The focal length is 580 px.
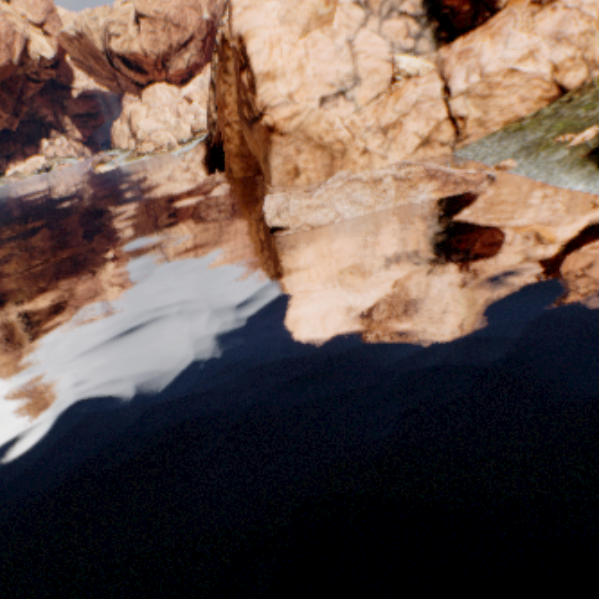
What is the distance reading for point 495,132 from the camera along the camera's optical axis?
4455 cm

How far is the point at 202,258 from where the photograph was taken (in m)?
32.6

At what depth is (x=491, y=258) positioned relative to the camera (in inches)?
946

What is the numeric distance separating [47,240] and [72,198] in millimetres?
25662

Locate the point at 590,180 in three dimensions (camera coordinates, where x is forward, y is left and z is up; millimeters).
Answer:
(30633, -13616, 5415)

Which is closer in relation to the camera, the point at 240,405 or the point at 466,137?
the point at 240,405

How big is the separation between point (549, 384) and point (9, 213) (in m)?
73.5

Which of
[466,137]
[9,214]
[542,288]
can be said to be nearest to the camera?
[542,288]

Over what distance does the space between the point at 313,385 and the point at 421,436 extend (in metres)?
4.00

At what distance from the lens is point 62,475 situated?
14493 mm

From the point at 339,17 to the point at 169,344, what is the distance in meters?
41.5

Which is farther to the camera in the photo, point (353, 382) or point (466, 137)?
point (466, 137)

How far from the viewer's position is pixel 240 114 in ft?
172

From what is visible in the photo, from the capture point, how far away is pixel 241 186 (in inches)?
2068

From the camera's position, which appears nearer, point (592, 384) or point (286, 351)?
point (592, 384)

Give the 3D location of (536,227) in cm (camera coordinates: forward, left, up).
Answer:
(2639, -975, 283)

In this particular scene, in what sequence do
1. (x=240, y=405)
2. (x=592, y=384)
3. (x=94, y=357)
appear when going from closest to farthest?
1. (x=592, y=384)
2. (x=240, y=405)
3. (x=94, y=357)

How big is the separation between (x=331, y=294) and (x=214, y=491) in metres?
12.1

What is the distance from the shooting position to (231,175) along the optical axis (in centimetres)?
5781

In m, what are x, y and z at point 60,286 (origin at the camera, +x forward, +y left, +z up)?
(32.88, 14.25, 0.74)

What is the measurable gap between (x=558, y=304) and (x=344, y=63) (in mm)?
39126

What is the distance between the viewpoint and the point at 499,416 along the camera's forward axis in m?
14.2

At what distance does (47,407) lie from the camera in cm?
1846
